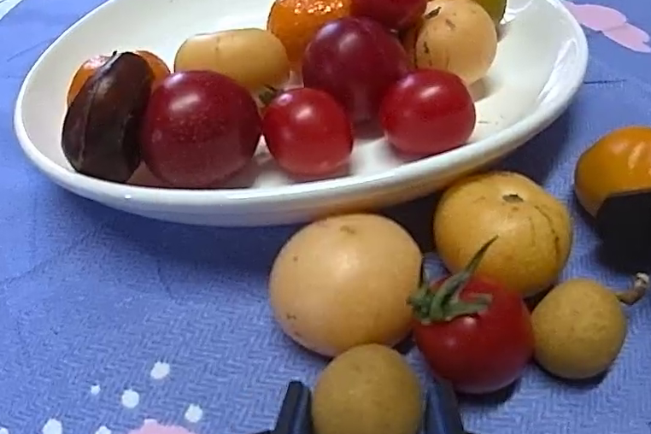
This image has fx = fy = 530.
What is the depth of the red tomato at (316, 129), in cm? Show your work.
Real size ≈ 2.8 cm
Edge pixels: (268, 144), (350, 120)
Size in the image = √((350 - 268)² + (144 - 120)²) = 85 px
Depth = focal length × real size / size in the image = 530 × 2.8 / 85 = 17.5 cm
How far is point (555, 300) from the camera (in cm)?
12.8
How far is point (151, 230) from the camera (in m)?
0.175
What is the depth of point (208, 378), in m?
0.138
